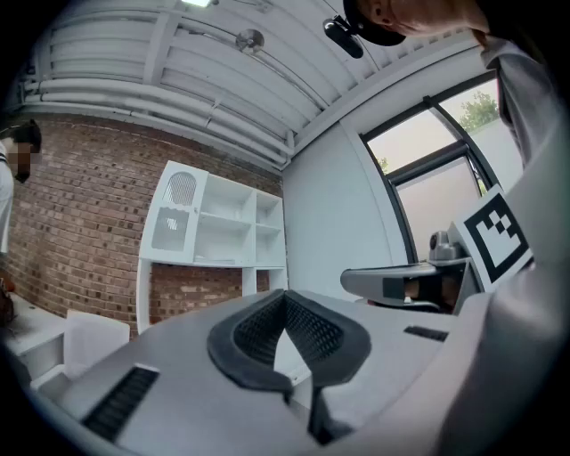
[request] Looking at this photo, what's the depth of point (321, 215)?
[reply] Somewhere near 134.5 cm.
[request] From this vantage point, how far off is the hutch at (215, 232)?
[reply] It's about 103.3 cm away.
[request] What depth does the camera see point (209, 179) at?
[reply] Roughly 92.4 cm.
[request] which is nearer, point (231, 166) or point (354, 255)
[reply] The closer one is point (354, 255).
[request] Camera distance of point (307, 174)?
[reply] About 160.1 cm from the camera.
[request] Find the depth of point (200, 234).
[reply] Looks like 95.2 cm.
